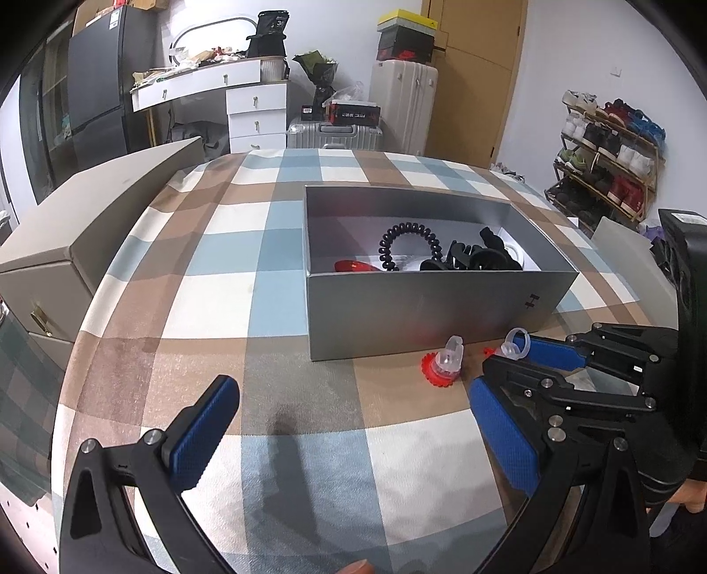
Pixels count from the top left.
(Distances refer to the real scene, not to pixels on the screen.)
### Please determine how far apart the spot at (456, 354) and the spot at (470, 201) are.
13.2cm.

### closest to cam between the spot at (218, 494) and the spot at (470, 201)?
The spot at (218, 494).

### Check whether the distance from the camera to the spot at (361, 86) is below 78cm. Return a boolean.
False

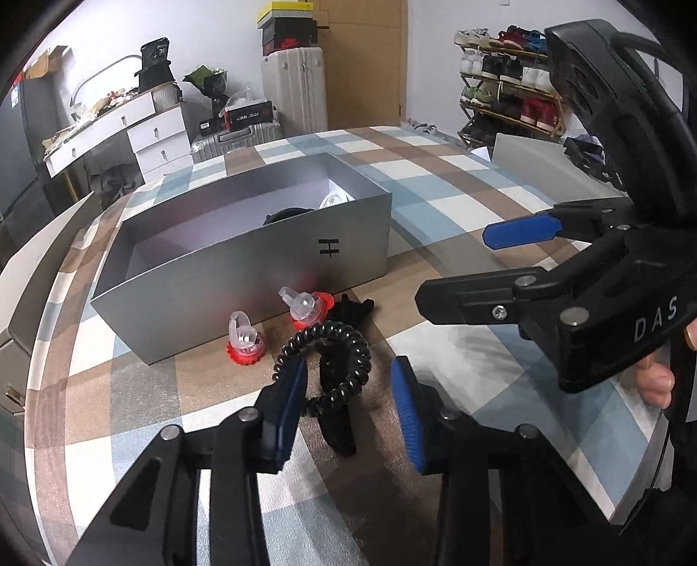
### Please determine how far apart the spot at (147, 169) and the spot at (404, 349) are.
169.9cm.

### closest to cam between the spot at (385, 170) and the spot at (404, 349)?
The spot at (404, 349).

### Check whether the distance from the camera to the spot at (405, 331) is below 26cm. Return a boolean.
True

